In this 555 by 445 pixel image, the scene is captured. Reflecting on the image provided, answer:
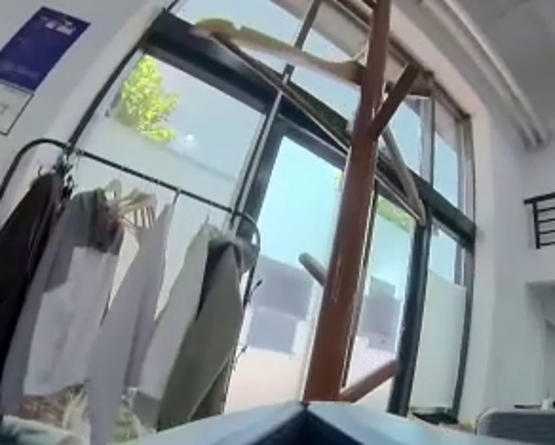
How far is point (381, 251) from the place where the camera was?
209.7 cm

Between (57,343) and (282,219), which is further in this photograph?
(282,219)

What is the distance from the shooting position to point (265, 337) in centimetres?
151.7

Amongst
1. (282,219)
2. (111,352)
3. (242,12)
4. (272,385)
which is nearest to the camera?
(111,352)

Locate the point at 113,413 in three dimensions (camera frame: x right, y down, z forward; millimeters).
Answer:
(-466, 504, 630)

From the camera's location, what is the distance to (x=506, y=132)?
3636mm

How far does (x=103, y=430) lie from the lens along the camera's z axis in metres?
0.60

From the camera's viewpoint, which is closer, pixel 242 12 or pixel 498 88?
pixel 242 12

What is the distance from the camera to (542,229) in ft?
10.31

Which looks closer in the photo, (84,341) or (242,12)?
(84,341)

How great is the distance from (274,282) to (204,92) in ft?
4.08

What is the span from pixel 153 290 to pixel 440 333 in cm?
243.5

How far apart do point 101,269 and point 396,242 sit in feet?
6.68

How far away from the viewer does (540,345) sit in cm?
295.8

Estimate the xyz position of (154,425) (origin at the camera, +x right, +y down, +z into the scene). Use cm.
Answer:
(-36.0, 55.6, 66.0)

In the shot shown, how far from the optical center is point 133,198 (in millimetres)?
997

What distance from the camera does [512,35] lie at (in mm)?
3059

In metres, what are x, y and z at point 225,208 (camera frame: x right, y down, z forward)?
(-0.216, -0.061, 1.191)

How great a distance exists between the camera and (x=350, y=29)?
2699mm

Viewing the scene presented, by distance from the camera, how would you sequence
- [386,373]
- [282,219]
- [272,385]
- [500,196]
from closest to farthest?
[386,373] → [272,385] → [282,219] → [500,196]

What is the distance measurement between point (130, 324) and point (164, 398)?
0.753 ft

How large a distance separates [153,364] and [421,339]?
83.18 inches

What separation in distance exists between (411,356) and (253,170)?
1750 millimetres
